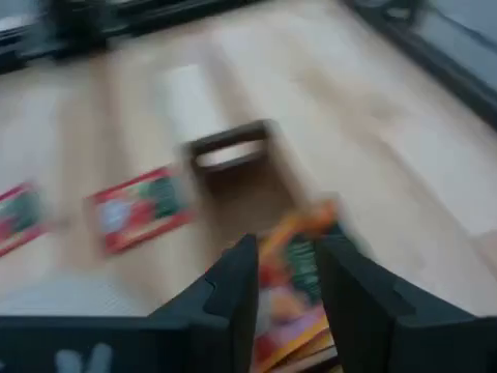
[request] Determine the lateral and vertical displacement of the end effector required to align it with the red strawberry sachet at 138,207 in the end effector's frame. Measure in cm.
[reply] 11.2 cm to the left; 6.0 cm down
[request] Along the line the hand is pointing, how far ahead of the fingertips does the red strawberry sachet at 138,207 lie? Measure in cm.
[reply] 16.7 cm
